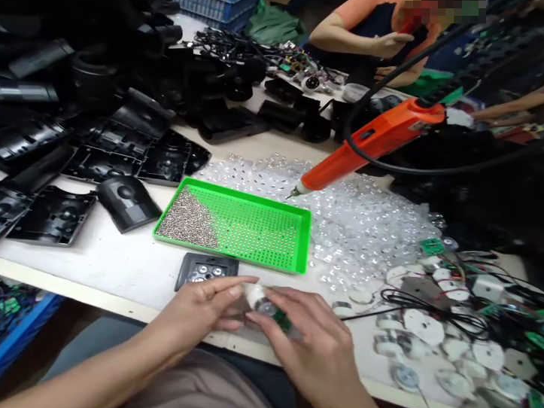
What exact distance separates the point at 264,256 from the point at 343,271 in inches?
5.81

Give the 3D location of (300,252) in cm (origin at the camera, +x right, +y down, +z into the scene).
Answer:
(4.3, 10.6, 43.3)

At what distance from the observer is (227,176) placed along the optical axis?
1.509ft

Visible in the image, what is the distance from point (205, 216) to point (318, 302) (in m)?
0.227

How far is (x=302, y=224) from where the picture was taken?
1.553ft

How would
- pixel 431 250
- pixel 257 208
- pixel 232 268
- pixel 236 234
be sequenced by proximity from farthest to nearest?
pixel 431 250, pixel 257 208, pixel 236 234, pixel 232 268

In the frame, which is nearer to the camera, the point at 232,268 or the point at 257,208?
the point at 232,268

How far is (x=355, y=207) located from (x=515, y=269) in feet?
1.419

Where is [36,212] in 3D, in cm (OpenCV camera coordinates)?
(-33.2, 1.9, 28.6)

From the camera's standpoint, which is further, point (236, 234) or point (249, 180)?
point (249, 180)

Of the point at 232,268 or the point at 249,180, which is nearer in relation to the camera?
the point at 232,268

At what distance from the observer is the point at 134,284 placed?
322 mm

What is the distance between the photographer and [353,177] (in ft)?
2.025

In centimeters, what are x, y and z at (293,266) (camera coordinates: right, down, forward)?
(3.1, 13.5, 42.7)

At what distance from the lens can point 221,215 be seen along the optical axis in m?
0.417

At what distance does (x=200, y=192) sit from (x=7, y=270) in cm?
30.0

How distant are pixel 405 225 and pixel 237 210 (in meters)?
0.332

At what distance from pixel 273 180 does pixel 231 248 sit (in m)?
0.196

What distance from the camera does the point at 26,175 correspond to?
0.280m

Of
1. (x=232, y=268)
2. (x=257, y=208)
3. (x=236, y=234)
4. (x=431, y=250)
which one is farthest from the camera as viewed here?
(x=431, y=250)

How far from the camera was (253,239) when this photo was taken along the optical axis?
42.0cm

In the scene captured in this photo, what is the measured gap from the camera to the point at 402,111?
0.190 meters

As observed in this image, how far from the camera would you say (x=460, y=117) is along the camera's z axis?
37.29 inches
